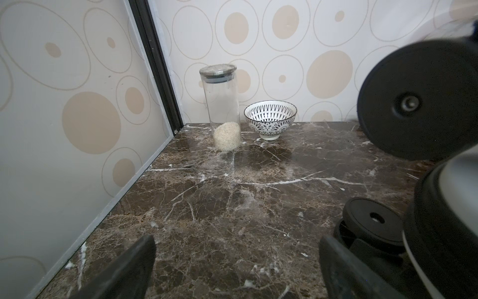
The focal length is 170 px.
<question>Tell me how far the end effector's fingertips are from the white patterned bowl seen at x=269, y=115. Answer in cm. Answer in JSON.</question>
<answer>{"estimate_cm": 36}</answer>
